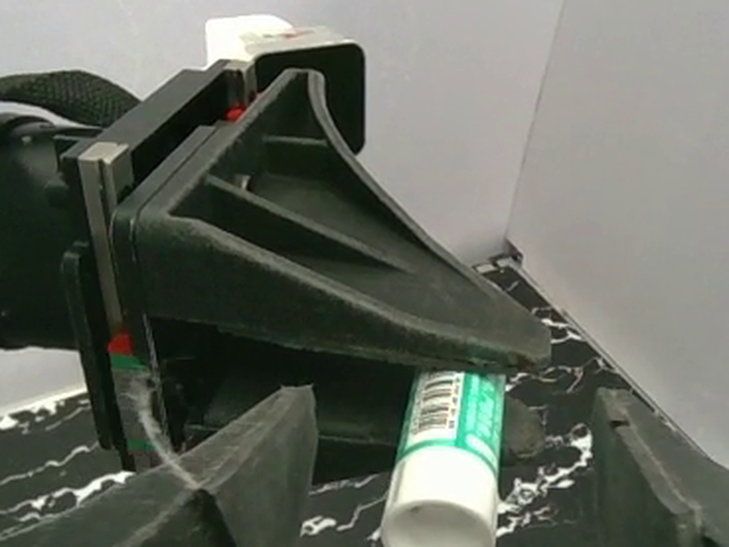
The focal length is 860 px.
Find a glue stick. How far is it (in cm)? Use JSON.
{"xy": [441, 494], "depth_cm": 14.3}
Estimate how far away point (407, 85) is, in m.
0.78
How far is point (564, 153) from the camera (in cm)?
88.8
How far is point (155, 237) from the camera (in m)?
0.16
